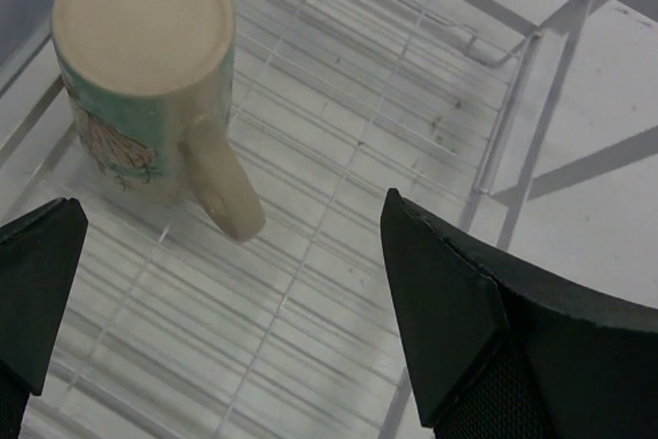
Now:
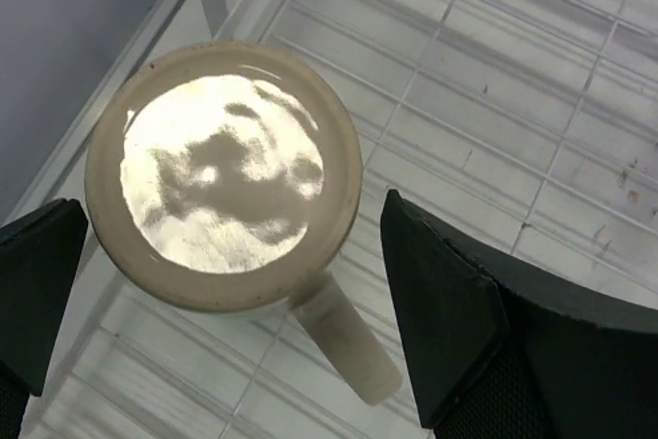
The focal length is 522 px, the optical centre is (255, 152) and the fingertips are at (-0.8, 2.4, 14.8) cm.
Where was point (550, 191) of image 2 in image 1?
[382, 133]
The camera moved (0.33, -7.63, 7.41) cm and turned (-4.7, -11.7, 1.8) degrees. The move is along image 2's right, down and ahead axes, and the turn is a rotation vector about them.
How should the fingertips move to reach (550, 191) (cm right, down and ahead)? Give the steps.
In image 1: (382, 133)
Lens distortion: small
Without the rotation = (382, 133) rotated by (4.7, 11.7, -1.8) degrees = (503, 81)
Disparity in y = 81 - 191 = -110 px
Pixels from centre = 81 - 152 = -71 px
Depth = (focal length * move down - pixels from centre * move ahead) / disparity = (522 * (-7.63) - (-71) * 7.41) / (-110) = (-3982.86 - (-526.11)) / (-110) = -3456.75 / (-110) = 31.4 cm
Right of the camera ~ 18.0 cm
Down from the camera ~ 2.4 cm
From the fingertips = (right, down, depth) - fingertips = (18.0, 2.4, 31.4) - (-0.8, 2.4, 14.8) = (18.8, 0.0, 16.6) cm
Would the fingertips close on that exact spot? no
